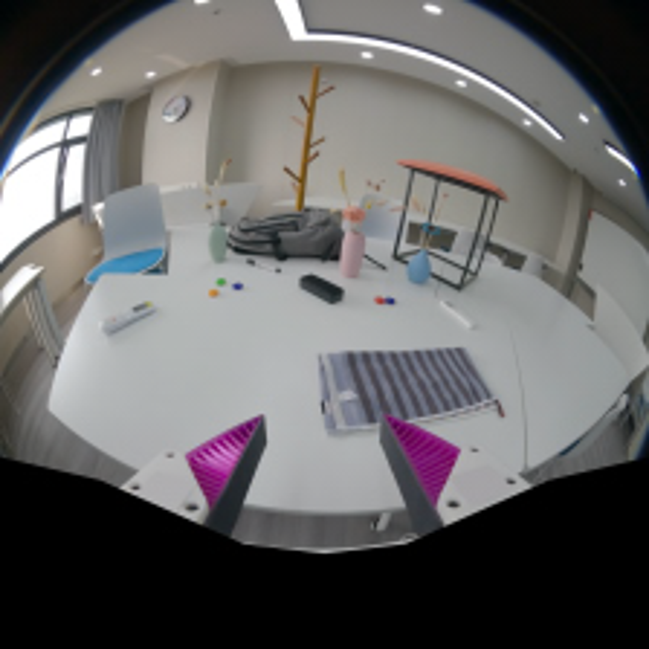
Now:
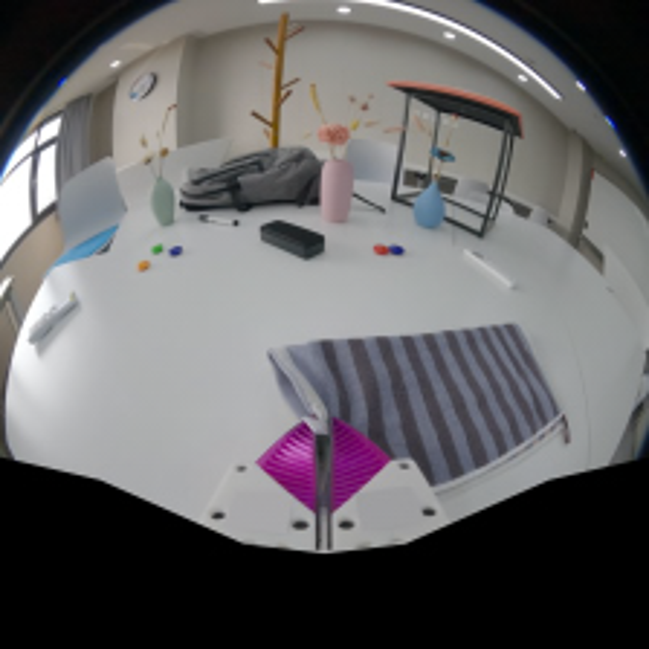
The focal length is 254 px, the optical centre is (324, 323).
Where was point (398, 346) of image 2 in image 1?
[387, 356]
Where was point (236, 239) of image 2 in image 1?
[280, 284]
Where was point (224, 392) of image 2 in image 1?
[292, 371]
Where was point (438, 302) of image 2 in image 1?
[413, 335]
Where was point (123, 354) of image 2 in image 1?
[216, 348]
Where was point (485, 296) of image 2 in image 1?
[448, 333]
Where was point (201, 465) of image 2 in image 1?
[281, 403]
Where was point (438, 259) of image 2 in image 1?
[420, 307]
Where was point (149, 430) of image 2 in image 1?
[245, 388]
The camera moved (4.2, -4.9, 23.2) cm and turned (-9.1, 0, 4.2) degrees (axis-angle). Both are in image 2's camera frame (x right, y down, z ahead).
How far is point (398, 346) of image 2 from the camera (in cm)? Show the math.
Match in image 1: (387, 356)
Lens distortion: small
With the camera's turn undone = (387, 356) rotated by (9.1, 0, -4.2) degrees = (387, 311)
Parallax in y = 311 - 346 = -35 px
Pixels from centre = 311 - 323 = -12 px
Depth = (focal length * move down - pixels from centre * move ahead) / parallax = (254 * (-4.9) - (-12) * 23.2) / (-35) = (-1244.6 - (-278.4)) / (-35) = -966.2 / (-35) = 27.6 cm
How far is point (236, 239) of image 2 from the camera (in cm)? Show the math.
Match in image 1: (280, 284)
Lens distortion: too large to triangulate
Depth by eye ~ 48.8 cm
